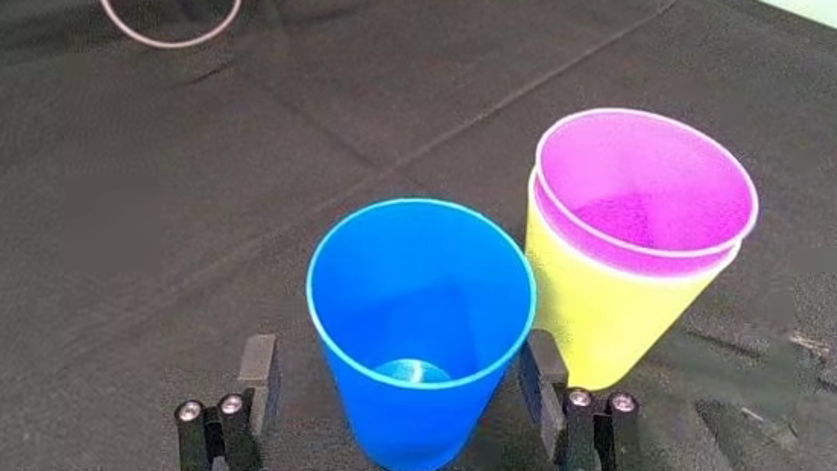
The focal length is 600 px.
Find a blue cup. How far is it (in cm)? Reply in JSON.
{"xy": [421, 287], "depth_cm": 21.0}
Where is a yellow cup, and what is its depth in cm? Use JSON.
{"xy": [606, 313], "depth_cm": 18.3}
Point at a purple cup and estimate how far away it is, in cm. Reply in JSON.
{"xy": [634, 187], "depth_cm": 21.6}
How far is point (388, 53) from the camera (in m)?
0.40
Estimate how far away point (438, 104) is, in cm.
36.3
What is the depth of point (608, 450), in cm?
14.3
